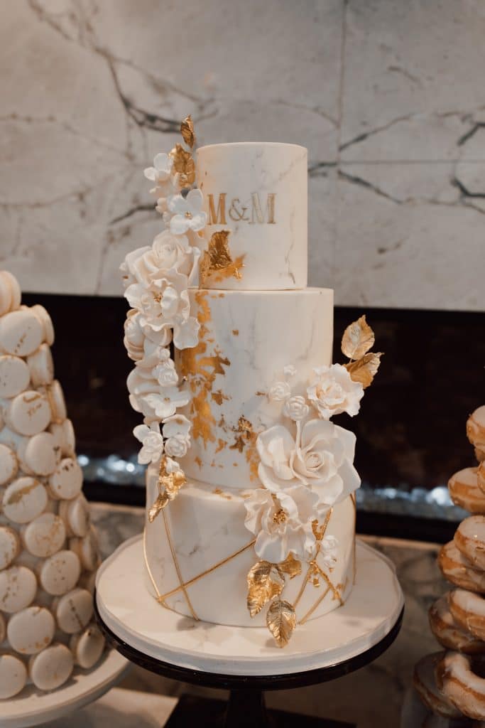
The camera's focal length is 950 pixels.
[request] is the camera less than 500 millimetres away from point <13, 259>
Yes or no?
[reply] no
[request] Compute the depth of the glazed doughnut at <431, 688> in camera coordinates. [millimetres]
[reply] 971 millimetres
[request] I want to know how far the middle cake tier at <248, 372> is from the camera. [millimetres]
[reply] 867 millimetres
